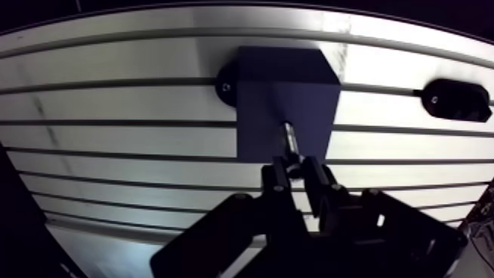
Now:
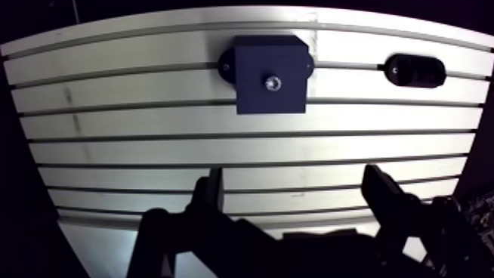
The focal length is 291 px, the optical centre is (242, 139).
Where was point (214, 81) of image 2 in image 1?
[211, 101]
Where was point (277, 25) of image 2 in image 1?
[297, 34]
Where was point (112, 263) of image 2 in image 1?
[104, 264]
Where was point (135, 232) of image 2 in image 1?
[125, 241]
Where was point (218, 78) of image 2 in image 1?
[216, 98]
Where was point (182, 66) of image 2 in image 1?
[170, 80]
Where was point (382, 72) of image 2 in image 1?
[418, 99]
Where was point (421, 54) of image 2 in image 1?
[466, 79]
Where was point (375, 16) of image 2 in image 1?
[422, 32]
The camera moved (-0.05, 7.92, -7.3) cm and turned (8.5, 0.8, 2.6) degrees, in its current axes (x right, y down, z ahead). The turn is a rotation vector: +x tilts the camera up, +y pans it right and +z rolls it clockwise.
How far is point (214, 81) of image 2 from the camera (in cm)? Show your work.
Same point in image 1: (211, 101)
Lens distortion: small
With the camera's turn undone = (211, 101) rotated by (-8.5, -0.8, -2.6) degrees = (206, 146)
Parallax in y = 146 - 81 = 65 px
Pixels from centre = 146 - 139 = 7 px
Depth = (focal length * move down - pixels from centre * move ahead) / parallax = (291 * 7.92 - 7 * (-7.3)) / 65 = (2304.72 - (-51.1)) / 65 = 2355.82 / 65 = 36.2 cm
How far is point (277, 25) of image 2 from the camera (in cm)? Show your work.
Same point in image 1: (297, 34)
Lens distortion: too large to triangulate
Estimated depth: about 33.2 cm
